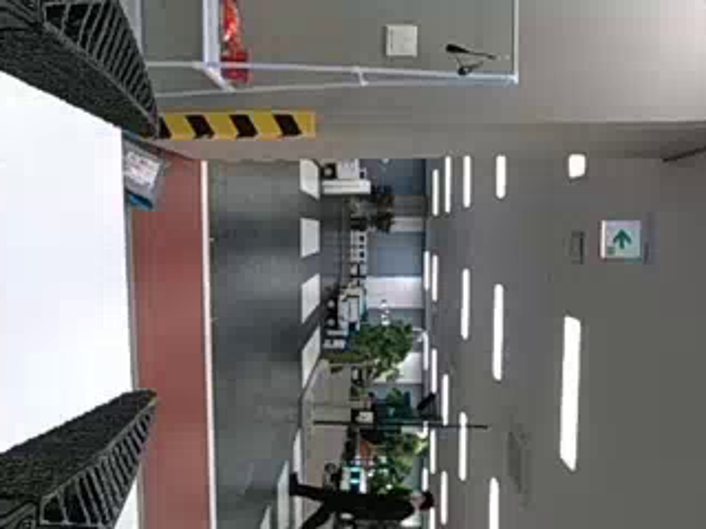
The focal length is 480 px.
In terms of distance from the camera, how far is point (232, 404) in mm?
3805

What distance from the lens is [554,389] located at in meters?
4.492

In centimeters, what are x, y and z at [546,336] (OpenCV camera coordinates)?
(190.8, 71.0, 472.3)

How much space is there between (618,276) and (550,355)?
5.203 ft

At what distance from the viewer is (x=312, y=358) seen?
25.199 ft

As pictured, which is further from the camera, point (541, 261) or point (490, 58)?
point (541, 261)

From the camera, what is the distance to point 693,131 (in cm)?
201.9

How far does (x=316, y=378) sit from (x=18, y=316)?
24.973 ft

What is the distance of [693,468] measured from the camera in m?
2.484

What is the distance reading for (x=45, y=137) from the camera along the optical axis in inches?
14.79

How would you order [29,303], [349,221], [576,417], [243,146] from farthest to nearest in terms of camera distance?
[349,221] → [576,417] → [243,146] → [29,303]

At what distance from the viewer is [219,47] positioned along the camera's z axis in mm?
1755

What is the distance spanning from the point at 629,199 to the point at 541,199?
175.9 cm

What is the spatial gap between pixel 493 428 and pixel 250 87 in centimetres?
621.5

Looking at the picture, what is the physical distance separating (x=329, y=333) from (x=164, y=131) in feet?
25.456

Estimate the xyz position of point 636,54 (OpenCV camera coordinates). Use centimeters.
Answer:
(113.7, -84.6, 190.0)

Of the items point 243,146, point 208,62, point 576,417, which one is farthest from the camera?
point 576,417

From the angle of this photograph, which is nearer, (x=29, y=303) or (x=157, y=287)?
(x=29, y=303)

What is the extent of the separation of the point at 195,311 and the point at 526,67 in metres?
2.341

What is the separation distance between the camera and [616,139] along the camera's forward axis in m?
2.240

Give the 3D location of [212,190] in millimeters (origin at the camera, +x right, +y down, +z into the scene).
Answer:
(-975, -515, 3319)

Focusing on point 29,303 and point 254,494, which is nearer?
point 29,303

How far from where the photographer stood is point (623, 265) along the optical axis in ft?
10.562
